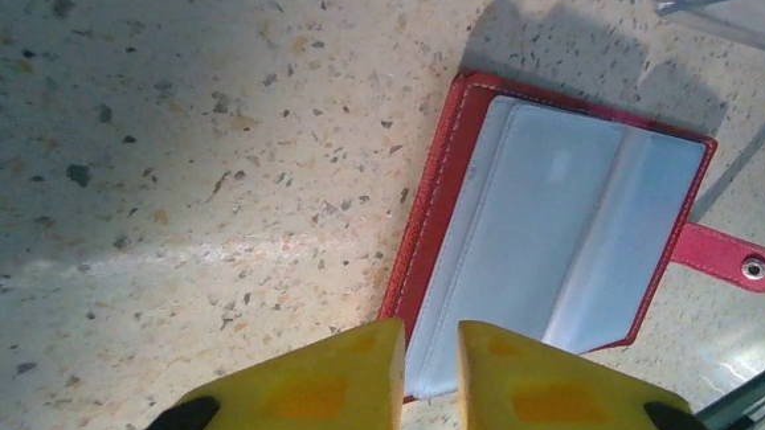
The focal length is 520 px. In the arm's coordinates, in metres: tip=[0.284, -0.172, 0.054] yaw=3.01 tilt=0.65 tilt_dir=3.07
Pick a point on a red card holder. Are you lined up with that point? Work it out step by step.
Red card holder: at (755, 267)
Where the gripper would land if lowered vertically: (319, 236)
Offset right in the picture ≈ 0.186 m
Offset up in the picture ≈ -0.071 m
Picture right, in the arm's axes = (cos(yaw), sin(yaw)) = (cos(3.01), sin(3.01)) = (-0.991, 0.131)
Picture up, in the arm's axes = (-sin(yaw), cos(yaw)) = (-0.131, -0.991)
Move = offset right × picture right + offset up × picture up = 0.186 × (-0.991, 0.131) + (-0.071) × (-0.131, -0.991) = (-0.175, 0.095) m
Goal = tip + move = (0.284, -0.172) + (-0.175, 0.095) = (0.109, -0.077) m
Length of the move = √((-0.175)² + 0.095²) = 0.199 m
Lined up (within 0.02 m)? 0.199 ≥ 0.02, so no
